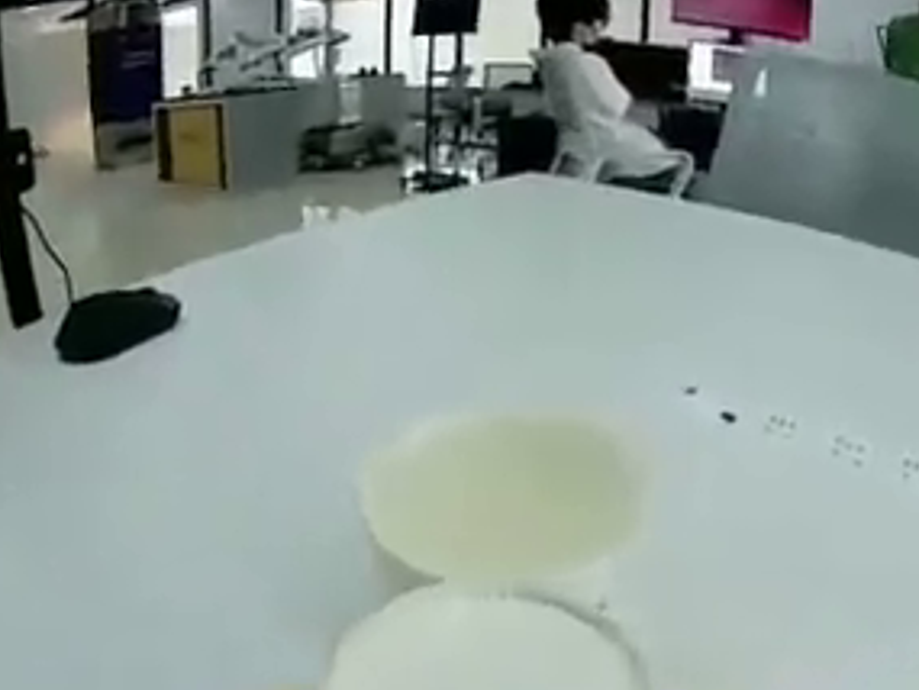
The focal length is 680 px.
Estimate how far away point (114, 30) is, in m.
4.751
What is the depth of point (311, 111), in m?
4.757
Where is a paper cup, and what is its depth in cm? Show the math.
Location: (475, 498)
Edges: (363, 490), (639, 517)
Span in pixels = sqrt((639 - 363)^2 + (517 - 490)^2) = 277 px
Real span: about 6.8 cm
Depth = focal length * real span / span in pixels = 680 * 6.8 / 277 = 16.7 cm
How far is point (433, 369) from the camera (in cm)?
42.3
